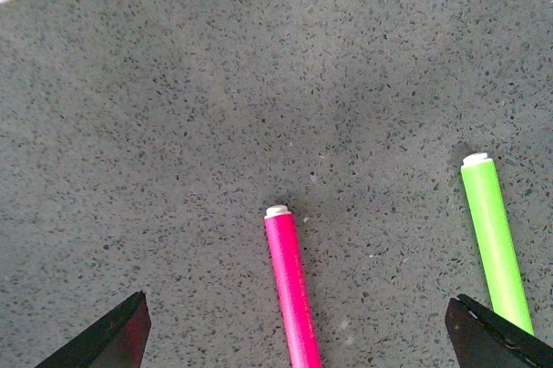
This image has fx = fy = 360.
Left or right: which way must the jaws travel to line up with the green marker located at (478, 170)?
right
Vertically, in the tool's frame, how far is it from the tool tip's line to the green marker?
up 0.3 cm
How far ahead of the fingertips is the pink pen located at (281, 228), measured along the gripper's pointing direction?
about 9.2 cm
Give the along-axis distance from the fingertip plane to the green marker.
about 9.2 cm
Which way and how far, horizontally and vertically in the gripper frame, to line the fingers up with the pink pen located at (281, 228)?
right 0.2 cm, down 3.0 cm
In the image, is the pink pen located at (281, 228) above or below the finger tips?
above
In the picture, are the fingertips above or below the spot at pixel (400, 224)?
below
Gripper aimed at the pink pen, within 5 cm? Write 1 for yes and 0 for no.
1
